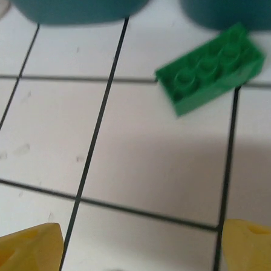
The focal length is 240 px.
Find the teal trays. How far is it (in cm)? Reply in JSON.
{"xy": [75, 11], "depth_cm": 20.4}
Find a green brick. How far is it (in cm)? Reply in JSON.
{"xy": [211, 68], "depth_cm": 15.6}
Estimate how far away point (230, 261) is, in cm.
8.6
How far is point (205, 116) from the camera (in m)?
0.168
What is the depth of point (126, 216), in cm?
16.2
